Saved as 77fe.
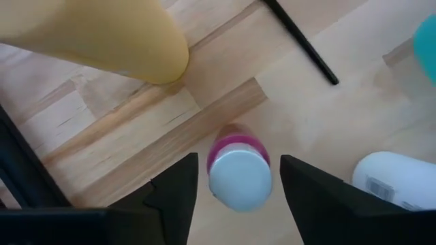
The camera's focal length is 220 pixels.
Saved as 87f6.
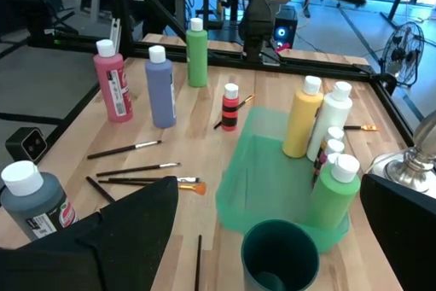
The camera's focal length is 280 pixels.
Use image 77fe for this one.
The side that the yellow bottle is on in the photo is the left.
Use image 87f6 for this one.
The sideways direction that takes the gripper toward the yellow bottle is right.
